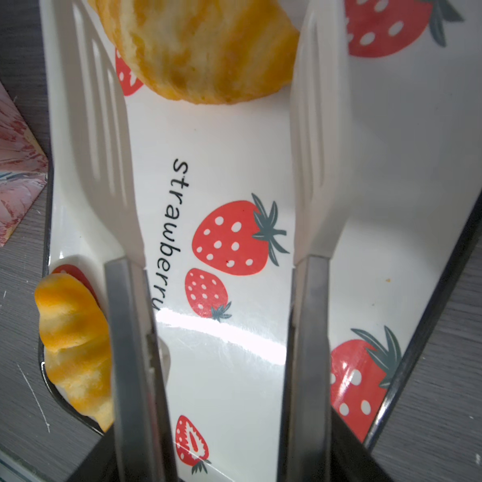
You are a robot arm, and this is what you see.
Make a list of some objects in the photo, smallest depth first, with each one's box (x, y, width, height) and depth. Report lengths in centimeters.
- yellow bread roll: [96, 0, 203, 104], 12.6 cm
- yellow bread roll: [35, 272, 79, 159], 20.3 cm

